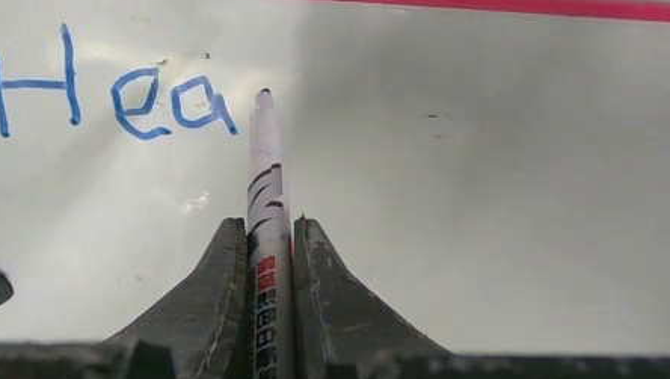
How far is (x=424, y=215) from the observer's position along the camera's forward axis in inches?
10.67

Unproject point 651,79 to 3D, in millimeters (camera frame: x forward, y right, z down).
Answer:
(250, 117, -41)

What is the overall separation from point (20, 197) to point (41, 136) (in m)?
0.030

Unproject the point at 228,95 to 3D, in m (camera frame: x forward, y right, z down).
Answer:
(0.236, -0.040, -0.035)

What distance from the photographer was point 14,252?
261mm

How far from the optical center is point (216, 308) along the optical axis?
91mm

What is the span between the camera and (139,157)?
245 mm

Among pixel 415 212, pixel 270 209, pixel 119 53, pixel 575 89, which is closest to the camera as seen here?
pixel 270 209

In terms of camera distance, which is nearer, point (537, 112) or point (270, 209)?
point (270, 209)

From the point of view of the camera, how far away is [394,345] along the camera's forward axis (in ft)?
0.261

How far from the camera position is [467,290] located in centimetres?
29.3

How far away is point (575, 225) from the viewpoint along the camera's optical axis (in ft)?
0.920

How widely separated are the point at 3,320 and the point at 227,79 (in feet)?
0.505

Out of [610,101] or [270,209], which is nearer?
[270,209]

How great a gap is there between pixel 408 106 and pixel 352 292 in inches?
6.11

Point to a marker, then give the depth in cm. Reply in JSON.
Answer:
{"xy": [266, 172], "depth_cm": 14.6}

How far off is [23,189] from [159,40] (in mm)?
85

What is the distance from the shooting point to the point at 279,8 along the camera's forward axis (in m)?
0.221
